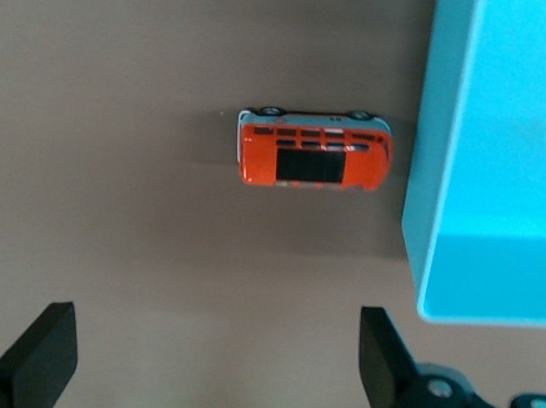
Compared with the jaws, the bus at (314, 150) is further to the right in the image.
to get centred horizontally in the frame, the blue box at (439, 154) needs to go left.
